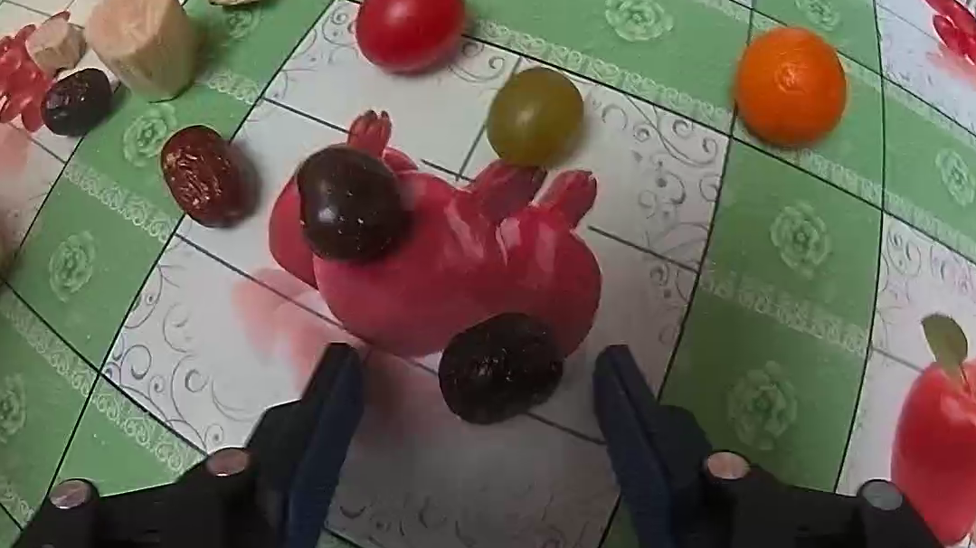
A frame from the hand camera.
If I drag the dark plum straight toward the red date, which way does it move in the image, right or left? Left
To wedge a folded napkin into the gap between the red date and the dark plum, which side of the red date should it go against, from the camera's view: right or left? Right
If each object's y is its pixel distance from the top edge of the image, which is nearer zero, the tomato at (409, 16) or the dark plum? The tomato
